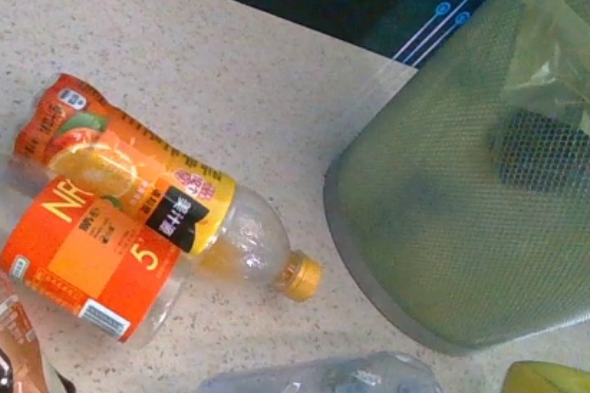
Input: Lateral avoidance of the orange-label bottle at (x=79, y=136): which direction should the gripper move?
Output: Right
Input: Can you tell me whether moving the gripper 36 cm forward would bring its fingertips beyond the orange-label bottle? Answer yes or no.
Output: Yes
